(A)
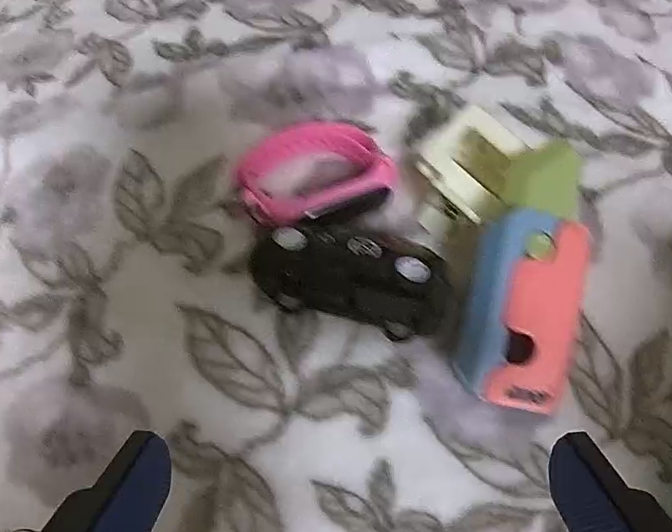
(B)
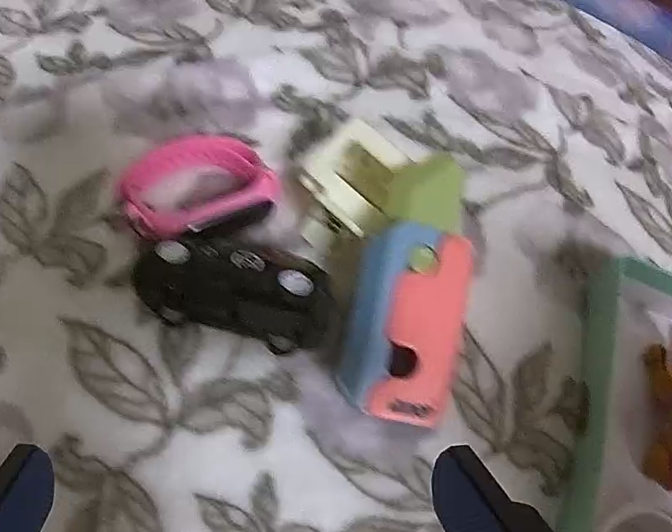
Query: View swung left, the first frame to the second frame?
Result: no
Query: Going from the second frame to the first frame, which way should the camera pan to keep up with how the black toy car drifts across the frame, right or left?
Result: right
